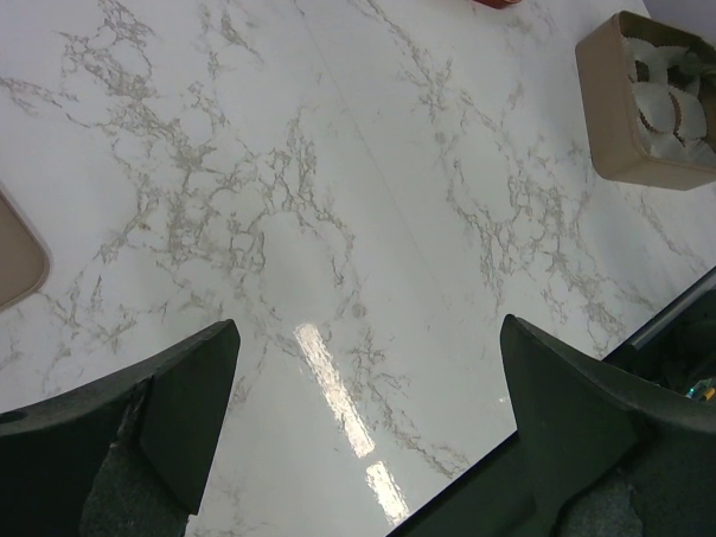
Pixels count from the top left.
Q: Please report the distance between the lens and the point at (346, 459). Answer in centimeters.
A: approximately 36.3 cm
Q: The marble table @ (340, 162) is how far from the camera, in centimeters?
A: approximately 41.1 cm
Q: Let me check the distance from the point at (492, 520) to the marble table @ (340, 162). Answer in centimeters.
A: approximately 33.8 cm
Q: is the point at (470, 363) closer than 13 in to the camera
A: no
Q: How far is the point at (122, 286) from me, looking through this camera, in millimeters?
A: approximately 329 mm
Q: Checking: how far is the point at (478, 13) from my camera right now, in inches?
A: approximately 20.1 in
